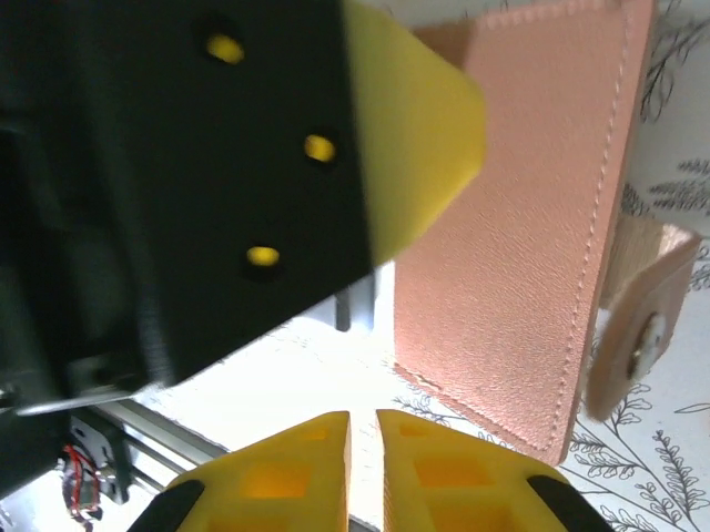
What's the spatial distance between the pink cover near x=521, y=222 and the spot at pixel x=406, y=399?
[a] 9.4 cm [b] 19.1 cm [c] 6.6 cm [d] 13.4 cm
[a]
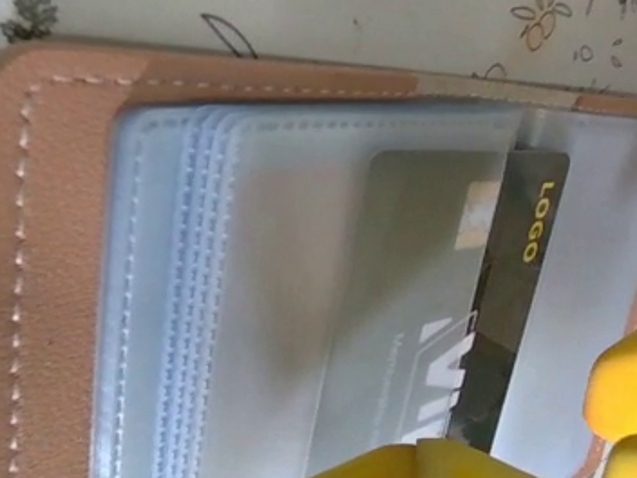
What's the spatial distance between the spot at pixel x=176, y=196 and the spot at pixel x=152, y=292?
1.1 cm
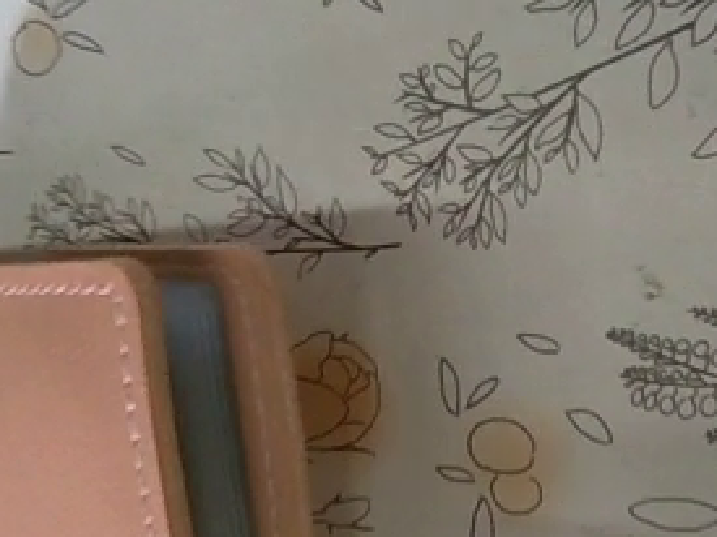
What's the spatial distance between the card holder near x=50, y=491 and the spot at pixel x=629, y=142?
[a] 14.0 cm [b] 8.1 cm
[b]
